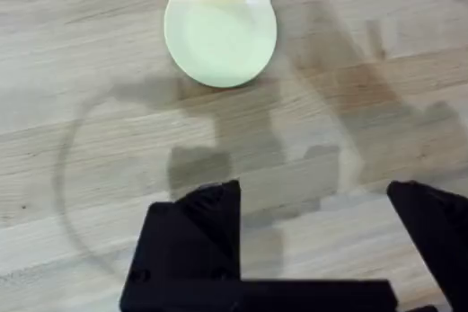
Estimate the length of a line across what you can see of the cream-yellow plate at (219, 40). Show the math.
Actual size ≈ 11.2 cm
Edges: (165, 44), (275, 44)
Size in pixels = 275 - 165 = 110 px
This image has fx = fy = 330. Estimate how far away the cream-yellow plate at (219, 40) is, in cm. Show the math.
Depth = focal length · actual size / size in pixels = 330 · 11.2 / 110 = 33.6 cm
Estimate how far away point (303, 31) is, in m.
0.35
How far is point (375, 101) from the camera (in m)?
0.38
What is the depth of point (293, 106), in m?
0.36
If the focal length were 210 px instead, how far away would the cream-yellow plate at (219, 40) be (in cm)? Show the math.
Depth = focal length · actual size / size in pixels = 210 · 11.2 / 110 = 21.4 cm
